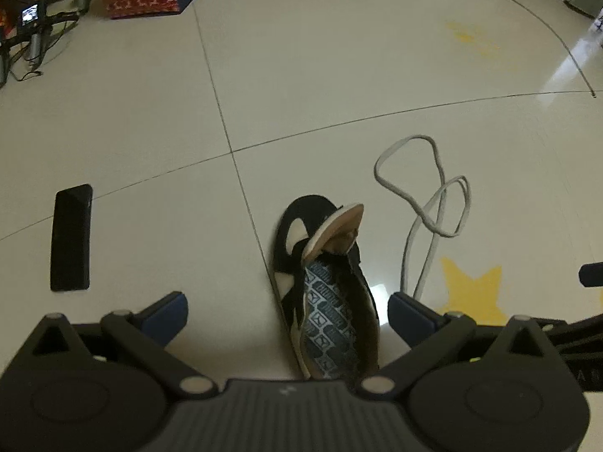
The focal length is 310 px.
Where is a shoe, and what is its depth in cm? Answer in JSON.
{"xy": [330, 313], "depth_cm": 33.4}
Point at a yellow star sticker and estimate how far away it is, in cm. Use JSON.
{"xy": [471, 296], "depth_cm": 38.1}
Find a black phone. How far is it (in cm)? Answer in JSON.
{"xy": [69, 250], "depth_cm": 38.9}
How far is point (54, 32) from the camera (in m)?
0.602
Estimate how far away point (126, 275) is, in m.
0.390
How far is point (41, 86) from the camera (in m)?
0.539
